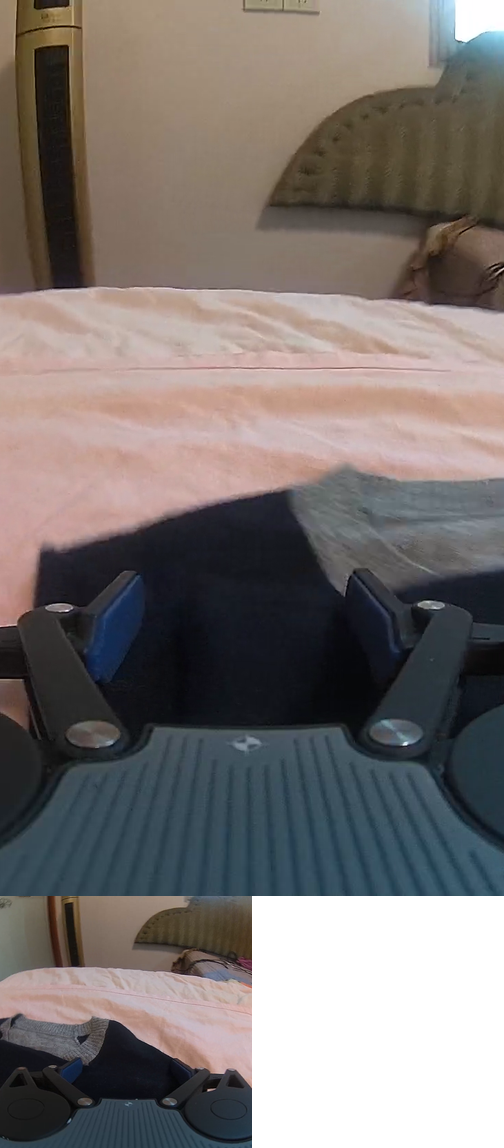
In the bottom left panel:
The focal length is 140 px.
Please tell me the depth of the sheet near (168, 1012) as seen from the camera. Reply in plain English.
That's 0.220 m.
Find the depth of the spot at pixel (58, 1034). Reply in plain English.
The spot at pixel (58, 1034) sits about 0.187 m away.
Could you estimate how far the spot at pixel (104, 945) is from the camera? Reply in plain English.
Around 1.082 m.
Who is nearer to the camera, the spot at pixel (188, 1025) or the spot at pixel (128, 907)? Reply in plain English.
Pretty sure it's the spot at pixel (188, 1025).
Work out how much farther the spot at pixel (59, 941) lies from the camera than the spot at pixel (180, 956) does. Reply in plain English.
0.224 m behind.
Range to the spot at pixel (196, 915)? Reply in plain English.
0.747 m or so.
